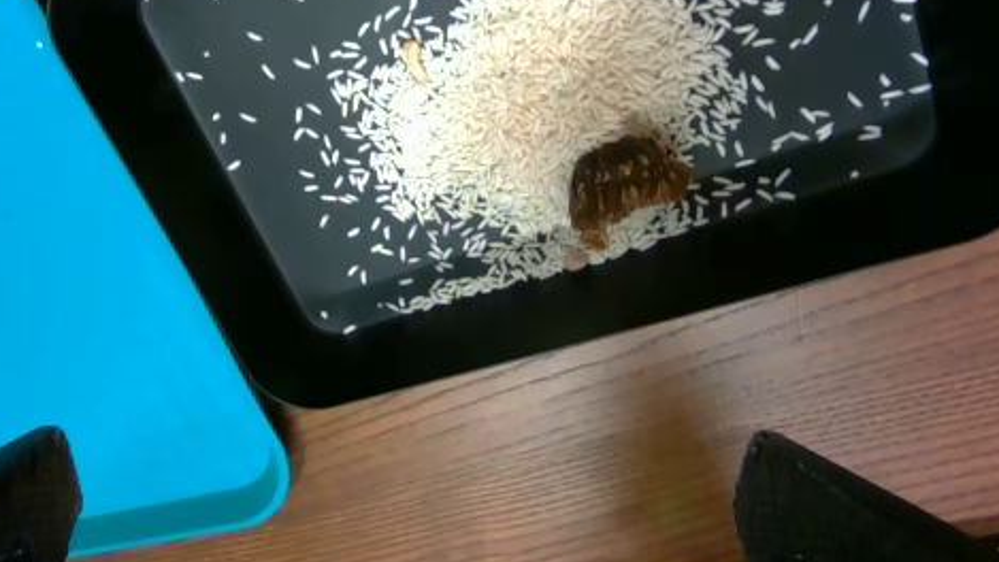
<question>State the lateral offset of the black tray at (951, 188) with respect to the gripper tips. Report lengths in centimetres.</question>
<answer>17.3 centimetres right, approximately.</answer>
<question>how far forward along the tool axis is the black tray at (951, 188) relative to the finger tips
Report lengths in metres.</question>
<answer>About 0.131 metres along the axis.</answer>
